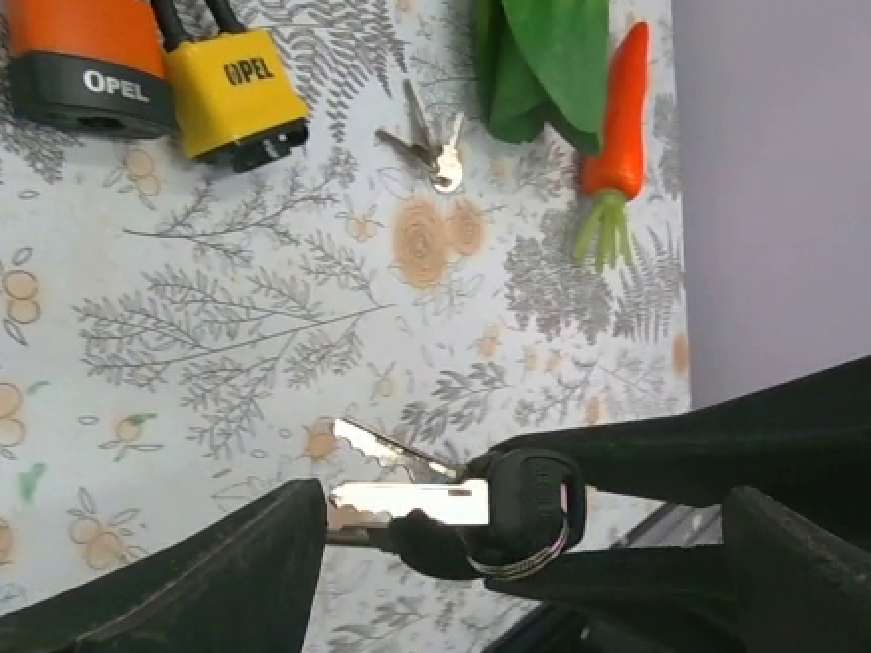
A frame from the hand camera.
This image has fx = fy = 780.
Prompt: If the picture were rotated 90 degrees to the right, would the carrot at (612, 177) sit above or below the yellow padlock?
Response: below

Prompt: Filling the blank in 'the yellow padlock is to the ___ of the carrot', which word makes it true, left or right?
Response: left

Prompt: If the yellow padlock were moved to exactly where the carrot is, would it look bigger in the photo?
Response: no

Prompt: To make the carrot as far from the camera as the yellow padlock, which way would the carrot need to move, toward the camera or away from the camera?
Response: toward the camera

